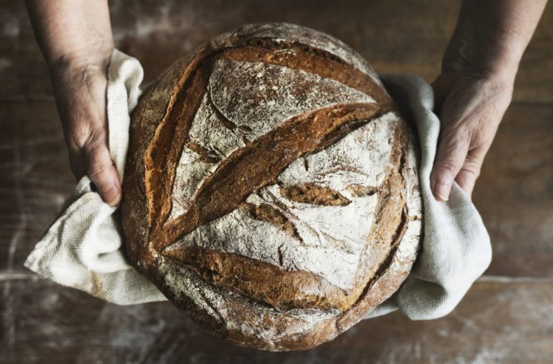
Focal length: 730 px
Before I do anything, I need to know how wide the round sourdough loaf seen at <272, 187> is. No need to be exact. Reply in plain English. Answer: Somewhere near 10 inches.
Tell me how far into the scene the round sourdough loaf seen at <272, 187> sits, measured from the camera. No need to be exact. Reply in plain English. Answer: 24 inches.
